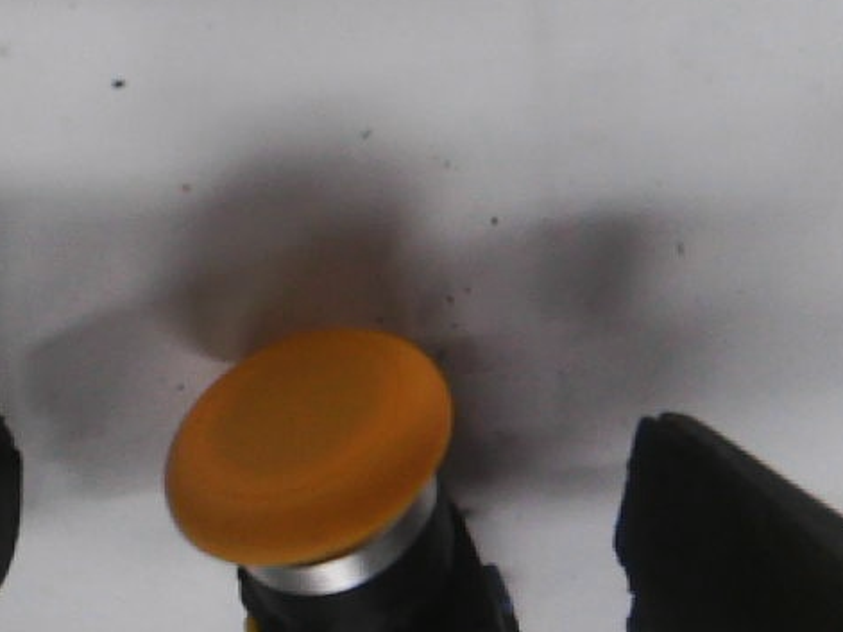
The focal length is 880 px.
**Question:** What is the distance between the camera and the yellow cap at [314, 444] in cm?
**Answer:** 10.8

**Question:** For my lab report, what is the width of the yellow cap at [314, 444] in cm?
**Answer:** 3.8

